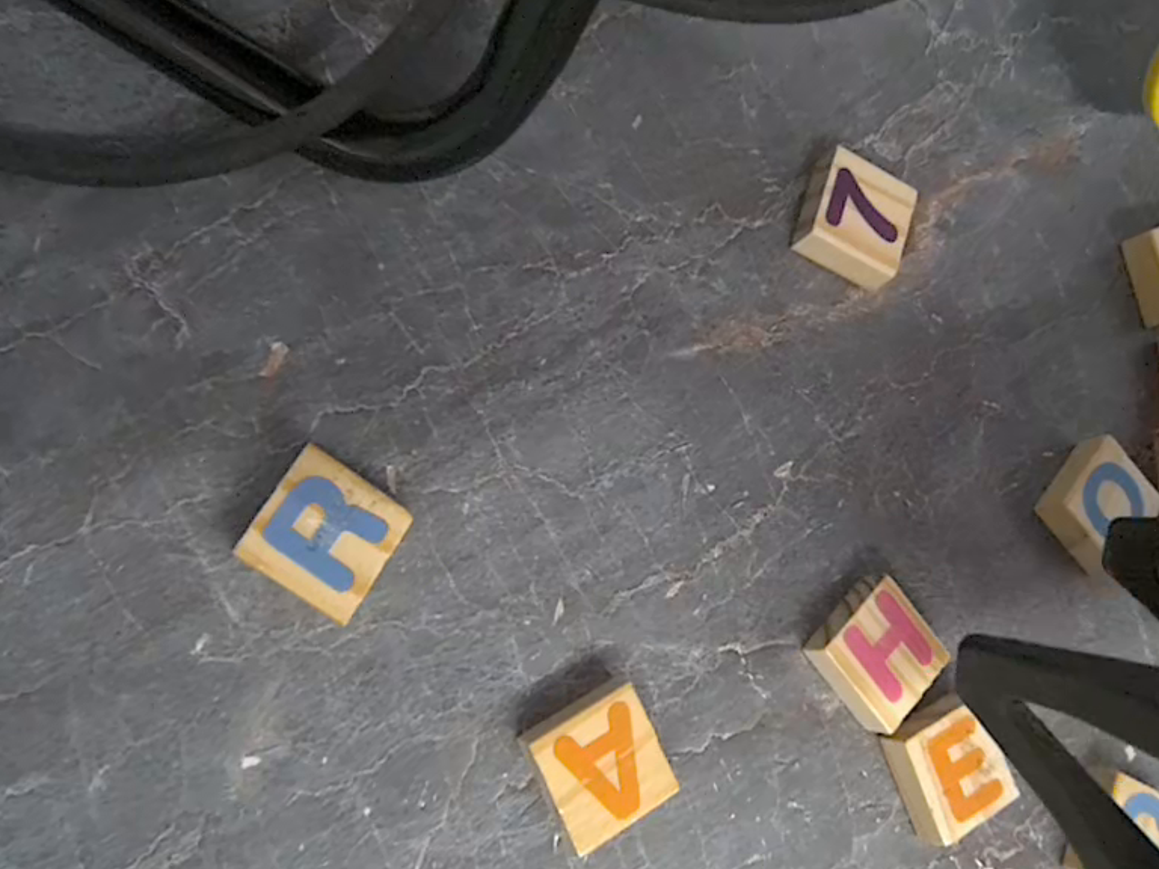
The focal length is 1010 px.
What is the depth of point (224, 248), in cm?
25.0
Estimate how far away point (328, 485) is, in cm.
23.6
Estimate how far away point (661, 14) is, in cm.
30.4
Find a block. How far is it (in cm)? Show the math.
Pixel: (326, 533)
Edges: (270, 498), (380, 572)
Span in the image = √((380 - 270)² + (572 - 498)²) = 133 px
Real span ≈ 3.0 cm
Depth = focal length × real span / span in the image = 1010 × 3.0 / 133 = 22.8 cm
